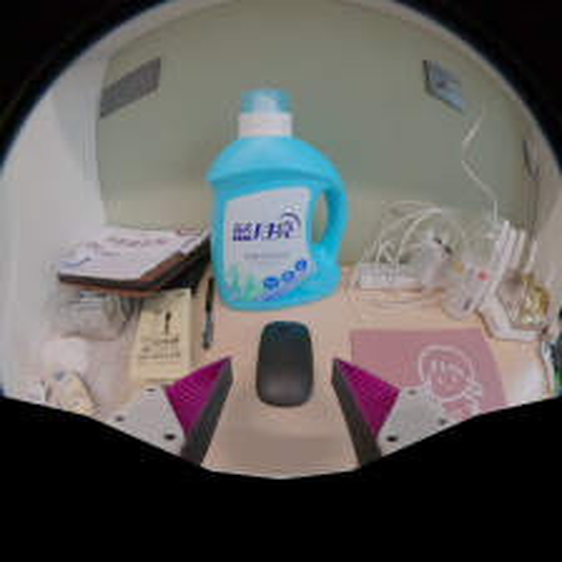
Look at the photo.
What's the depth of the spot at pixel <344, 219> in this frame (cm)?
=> around 27.9 centimetres
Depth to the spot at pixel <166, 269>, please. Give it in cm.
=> around 23.8 centimetres
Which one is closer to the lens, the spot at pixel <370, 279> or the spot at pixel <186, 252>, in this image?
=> the spot at pixel <186, 252>
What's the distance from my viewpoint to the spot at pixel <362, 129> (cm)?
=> around 25.7 centimetres
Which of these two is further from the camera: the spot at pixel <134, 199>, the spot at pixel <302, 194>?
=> the spot at pixel <134, 199>
